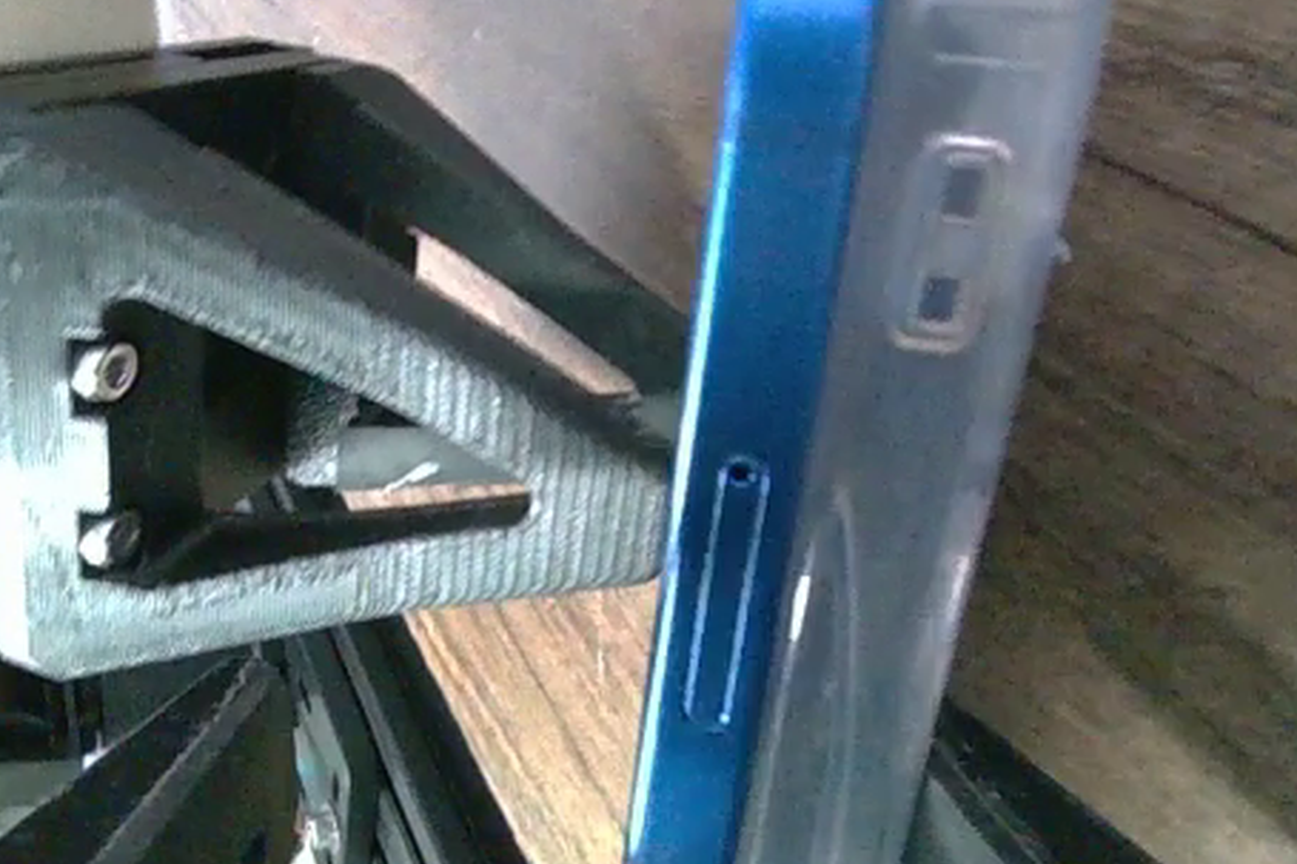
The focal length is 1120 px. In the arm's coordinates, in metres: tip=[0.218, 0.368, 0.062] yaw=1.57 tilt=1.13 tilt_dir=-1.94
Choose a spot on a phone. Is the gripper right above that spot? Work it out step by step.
Phone: pixel (925, 9)
Going straight down, the gripper lands at: (977, 630)
Gap right in the picture: about 0.031 m, ignoring height (the point only appears left of the landing spot because of the viewpoint)
Gap up in the picture: about 0.056 m
Picture right, in the arm's axes = (cos(yaw), sin(yaw)) = (cos(1.57), sin(1.57)) = (0.001, 1.000)
Picture up, in the arm's axes = (-sin(yaw), cos(yaw)) = (-1.000, 0.001)
Move = gap right * picture right + gap up * picture up = 0.031 * (0.001, 1.000) + 0.056 * (-1.000, 0.001) = (-0.056, 0.031) m
Target = tip + move = (0.218, 0.368) + (-0.056, 0.031) = (0.162, 0.399) m
Length of the move = sqrt((-0.056)^2 + 0.031^2) = 0.064 m
Lined up (within 0.02 m)? 0.064 >= 0.02, so no
